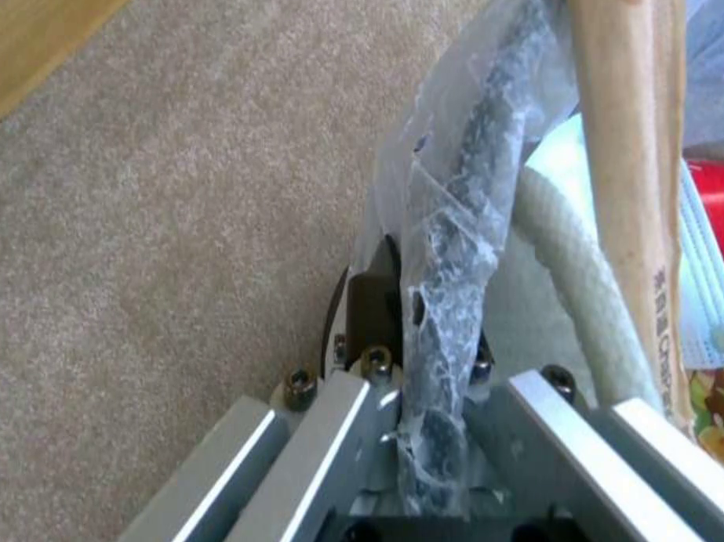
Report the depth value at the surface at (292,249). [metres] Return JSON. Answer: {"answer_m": 0.376}
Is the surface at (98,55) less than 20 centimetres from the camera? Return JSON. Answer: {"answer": false}
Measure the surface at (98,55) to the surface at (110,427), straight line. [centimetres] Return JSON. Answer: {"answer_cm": 27.8}
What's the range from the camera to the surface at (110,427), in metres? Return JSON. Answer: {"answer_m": 0.310}
